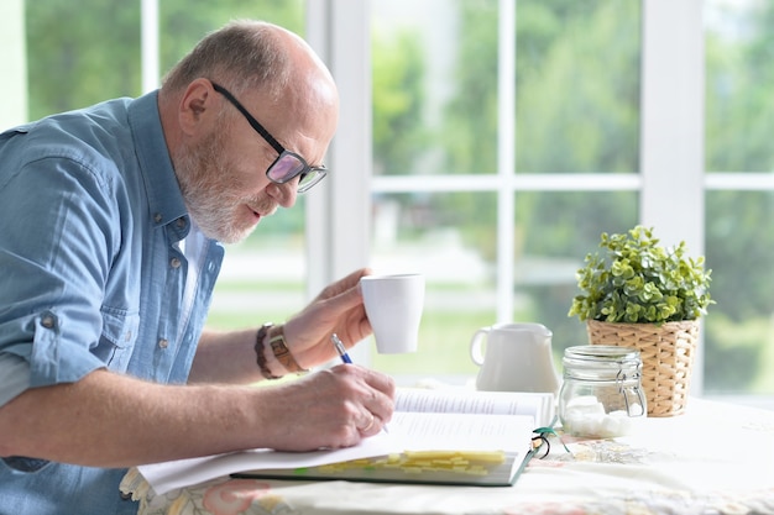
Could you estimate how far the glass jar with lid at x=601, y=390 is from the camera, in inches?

59.7 in

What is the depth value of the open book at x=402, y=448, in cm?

136.7 cm

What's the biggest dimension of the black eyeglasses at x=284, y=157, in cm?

15.7 cm

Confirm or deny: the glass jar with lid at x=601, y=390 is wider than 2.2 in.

Yes

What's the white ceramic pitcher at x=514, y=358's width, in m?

0.099 m

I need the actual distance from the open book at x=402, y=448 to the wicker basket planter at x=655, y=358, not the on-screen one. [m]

0.364 m

